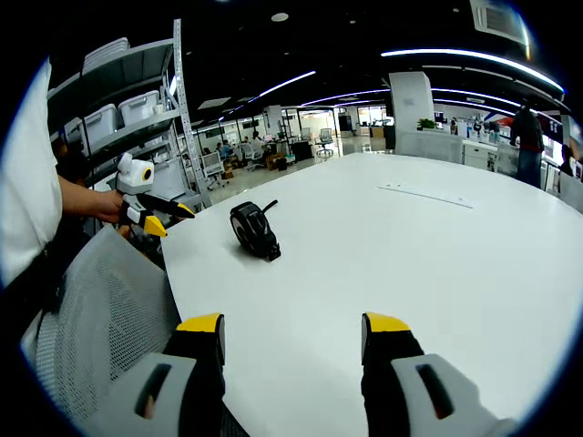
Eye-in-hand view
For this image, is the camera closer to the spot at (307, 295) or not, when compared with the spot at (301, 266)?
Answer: Yes
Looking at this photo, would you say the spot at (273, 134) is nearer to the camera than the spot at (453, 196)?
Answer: No
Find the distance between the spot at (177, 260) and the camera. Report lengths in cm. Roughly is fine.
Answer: 36
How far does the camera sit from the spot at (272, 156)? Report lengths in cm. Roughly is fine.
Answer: 469
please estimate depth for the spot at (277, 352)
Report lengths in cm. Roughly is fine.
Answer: 17
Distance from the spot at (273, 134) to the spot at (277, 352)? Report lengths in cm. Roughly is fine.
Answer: 590
